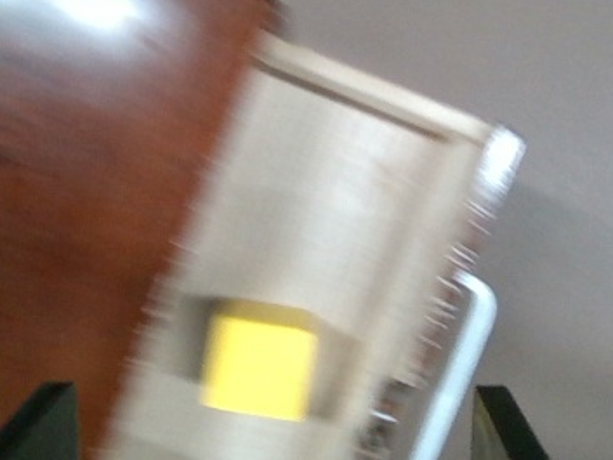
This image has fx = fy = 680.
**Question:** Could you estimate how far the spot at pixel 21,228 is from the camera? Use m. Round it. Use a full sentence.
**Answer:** The spot at pixel 21,228 is at a depth of 0.32 m.

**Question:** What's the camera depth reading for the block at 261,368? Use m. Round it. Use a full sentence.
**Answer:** Seen from the camera, the block at 261,368 lies at a depth of 0.37 m.

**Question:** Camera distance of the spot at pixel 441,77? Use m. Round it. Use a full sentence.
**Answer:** The camera depth at the spot at pixel 441,77 is 0.51 m.

